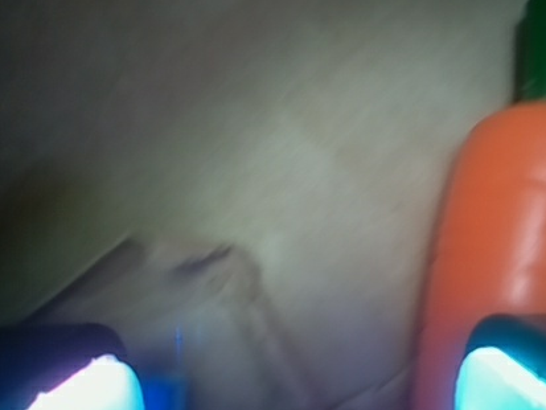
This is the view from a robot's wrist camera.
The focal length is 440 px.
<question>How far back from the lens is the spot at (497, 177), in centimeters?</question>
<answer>8 cm.</answer>
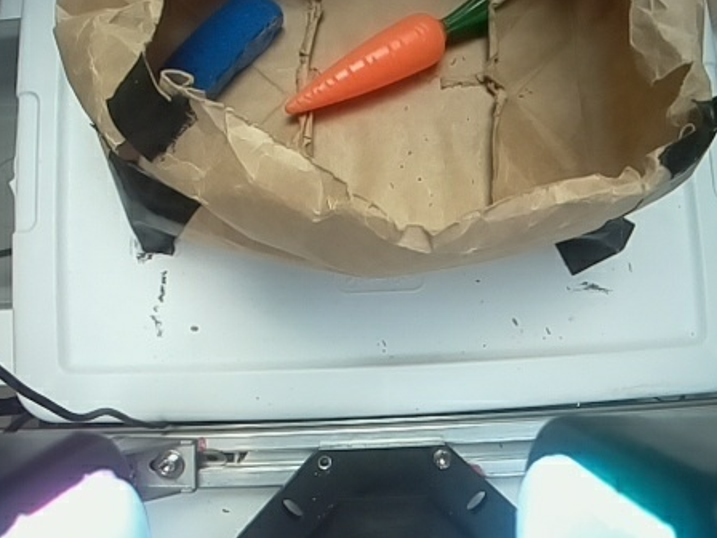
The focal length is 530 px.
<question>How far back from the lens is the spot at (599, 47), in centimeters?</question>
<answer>29 cm.</answer>
